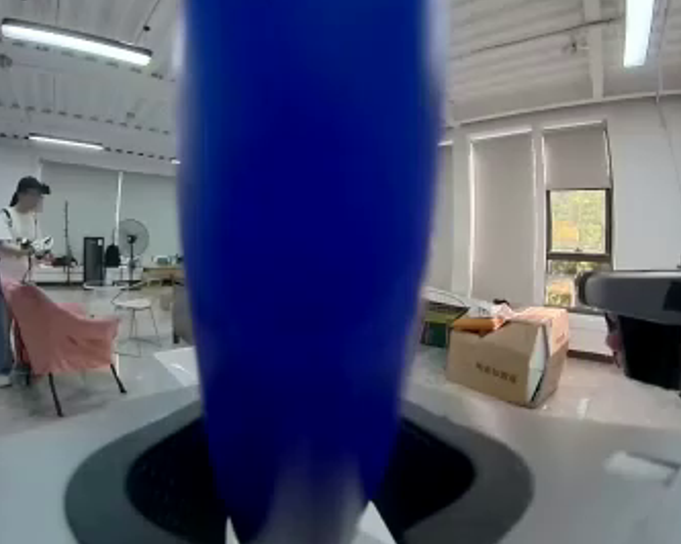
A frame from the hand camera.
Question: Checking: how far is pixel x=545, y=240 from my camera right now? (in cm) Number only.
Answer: 348.4

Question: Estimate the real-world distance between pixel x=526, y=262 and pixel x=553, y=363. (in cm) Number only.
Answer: 184.3

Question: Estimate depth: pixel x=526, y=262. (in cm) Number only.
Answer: 364.3

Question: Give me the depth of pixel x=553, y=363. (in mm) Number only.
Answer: 2139

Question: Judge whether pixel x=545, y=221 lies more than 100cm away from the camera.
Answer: yes

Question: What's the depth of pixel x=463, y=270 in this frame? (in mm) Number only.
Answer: 4039

